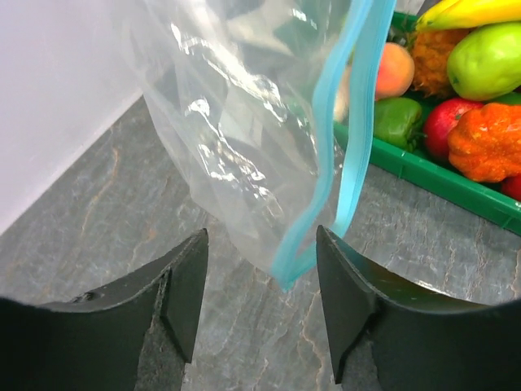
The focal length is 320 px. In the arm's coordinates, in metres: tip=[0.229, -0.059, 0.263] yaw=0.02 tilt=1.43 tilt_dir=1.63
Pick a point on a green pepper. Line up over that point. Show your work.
Green pepper: at (399, 124)
Going straight down, the gripper lands at: (329, 324)
Gap right in the image ≈ 0.115 m
Gap up in the image ≈ 0.213 m
Image right, in the arm's axes = (cos(yaw), sin(yaw)) = (cos(0.02), sin(0.02)) = (1.000, 0.020)
Image up, in the arm's axes = (-sin(yaw), cos(yaw)) = (-0.020, 1.000)
Move = gap right × image right + gap up × image up = 0.115 × (1.000, 0.020) + 0.213 × (-0.020, 1.000) = (0.111, 0.215) m
Goal = tip + move = (0.229, -0.059) + (0.111, 0.215) = (0.340, 0.156) m
Distance to move = √(0.111² + 0.215²) = 0.242 m
Already lined up (within 0.02 m)? 0.242 ≥ 0.02, so no
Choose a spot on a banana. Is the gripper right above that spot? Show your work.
Banana: at (449, 14)
Going straight down, the gripper lands at: (329, 324)
Gap right in the image ≈ 0.168 m
Gap up in the image ≈ 0.261 m
Image right, in the arm's axes = (cos(yaw), sin(yaw)) = (cos(0.02), sin(0.02)) = (1.000, 0.020)
Image up, in the arm's axes = (-sin(yaw), cos(yaw)) = (-0.020, 1.000)
Move = gap right × image right + gap up × image up = 0.168 × (1.000, 0.020) + 0.261 × (-0.020, 1.000) = (0.163, 0.264) m
Goal = tip + move = (0.229, -0.059) + (0.163, 0.264) = (0.392, 0.205) m
Distance to move = √(0.163² + 0.264²) = 0.310 m
Lined up (within 0.02 m)? 0.310 ≥ 0.02, so no
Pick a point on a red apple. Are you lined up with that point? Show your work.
Red apple: at (445, 116)
Going straight down, the gripper lands at: (329, 324)
Gap right in the image ≈ 0.167 m
Gap up in the image ≈ 0.212 m
Image right, in the arm's axes = (cos(yaw), sin(yaw)) = (cos(0.02), sin(0.02)) = (1.000, 0.020)
Image up, in the arm's axes = (-sin(yaw), cos(yaw)) = (-0.020, 1.000)
Move = gap right × image right + gap up × image up = 0.167 × (1.000, 0.020) + 0.212 × (-0.020, 1.000) = (0.163, 0.215) m
Goal = tip + move = (0.229, -0.059) + (0.163, 0.215) = (0.392, 0.156) m
Distance to move = √(0.163² + 0.215²) = 0.270 m
Lined up (within 0.02 m)? 0.270 ≥ 0.02, so no
